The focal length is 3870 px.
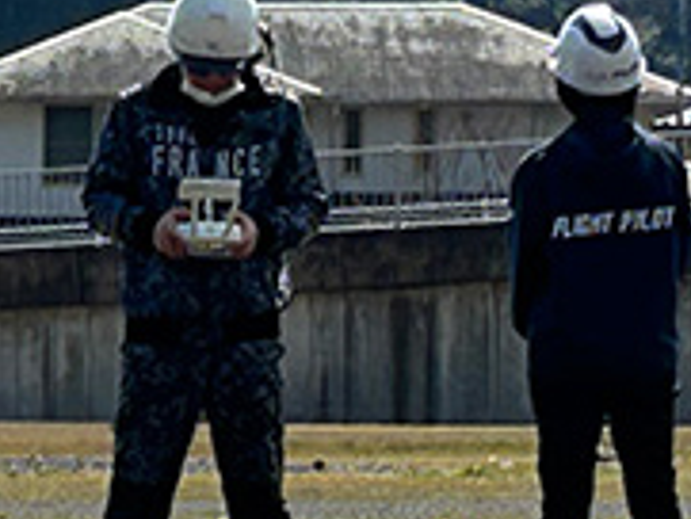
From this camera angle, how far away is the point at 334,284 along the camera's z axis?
51400 millimetres

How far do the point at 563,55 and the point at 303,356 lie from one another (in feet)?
131

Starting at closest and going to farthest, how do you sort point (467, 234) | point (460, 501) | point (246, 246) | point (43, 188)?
point (246, 246)
point (460, 501)
point (467, 234)
point (43, 188)

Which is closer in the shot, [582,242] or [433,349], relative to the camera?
[582,242]

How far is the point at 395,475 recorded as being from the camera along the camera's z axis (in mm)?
30306

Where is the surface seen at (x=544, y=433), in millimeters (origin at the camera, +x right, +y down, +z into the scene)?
(587, 513, 11455)

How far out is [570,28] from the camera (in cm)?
1162

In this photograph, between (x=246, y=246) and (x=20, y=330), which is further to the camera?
(x=20, y=330)

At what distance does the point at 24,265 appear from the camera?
5105cm

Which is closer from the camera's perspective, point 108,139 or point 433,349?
point 108,139

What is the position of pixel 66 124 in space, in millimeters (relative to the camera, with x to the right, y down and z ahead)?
(-4973, -2418, 68891)

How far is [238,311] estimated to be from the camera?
11.3m

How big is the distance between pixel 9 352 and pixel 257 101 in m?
39.9

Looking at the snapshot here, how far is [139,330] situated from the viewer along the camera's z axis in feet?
37.1

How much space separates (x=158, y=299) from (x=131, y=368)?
0.24 metres

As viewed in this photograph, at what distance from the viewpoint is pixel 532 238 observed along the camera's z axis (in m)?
11.4

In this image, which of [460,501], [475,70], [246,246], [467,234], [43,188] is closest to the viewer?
[246,246]

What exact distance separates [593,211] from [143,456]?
1505 millimetres

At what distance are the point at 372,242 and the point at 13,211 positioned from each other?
36.6 feet

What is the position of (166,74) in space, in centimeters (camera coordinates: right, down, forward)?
(-53, -55, 1137)

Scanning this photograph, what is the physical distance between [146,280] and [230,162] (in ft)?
1.39

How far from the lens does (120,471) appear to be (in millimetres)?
11445

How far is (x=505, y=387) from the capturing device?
167 ft
